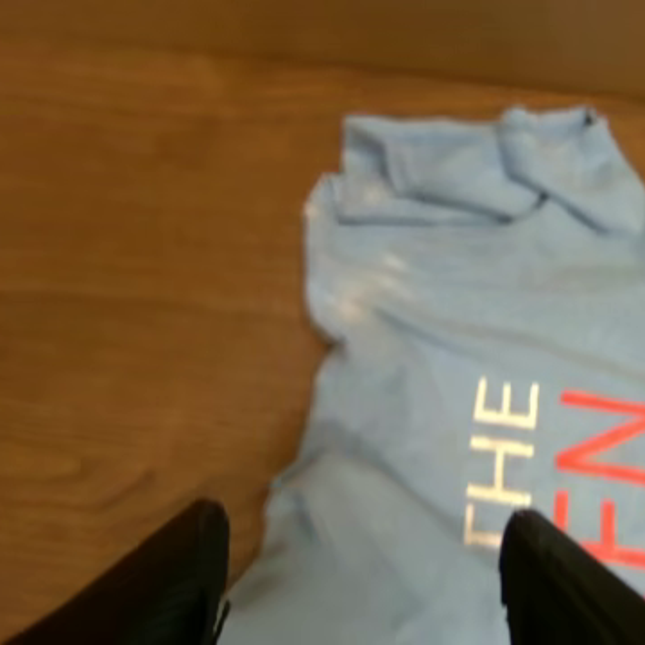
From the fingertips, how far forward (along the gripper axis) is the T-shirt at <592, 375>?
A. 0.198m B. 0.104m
A
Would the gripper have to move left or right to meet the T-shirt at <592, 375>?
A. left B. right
B
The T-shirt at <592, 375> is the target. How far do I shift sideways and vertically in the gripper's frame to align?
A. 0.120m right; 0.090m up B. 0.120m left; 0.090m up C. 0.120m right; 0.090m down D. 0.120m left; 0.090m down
C
